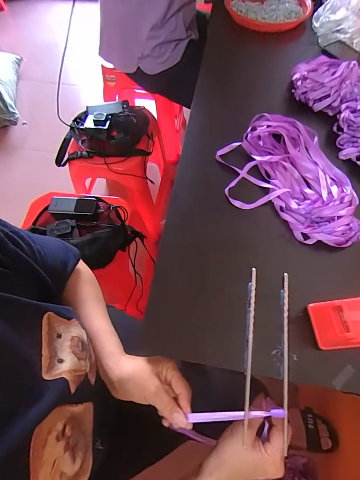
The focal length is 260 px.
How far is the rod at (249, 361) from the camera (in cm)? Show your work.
Edges: (252, 267), (244, 435)
Actual span ≈ 23.1 cm
Span in the image = √((252 - 244)² + (435 - 267)²) = 168 px
Distance from the camera = focal length · actual span / span in the image = 260 · 23.1 / 168 = 35.8 cm
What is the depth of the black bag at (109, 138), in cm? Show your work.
Edges: (58, 148), (151, 135)
Actual span ≈ 32.9 cm
Span in the image = √((151 - 58)² + (148 - 135)²) = 94 px
Distance from the camera = focal length · actual span / span in the image = 260 · 32.9 / 94 = 91.0 cm
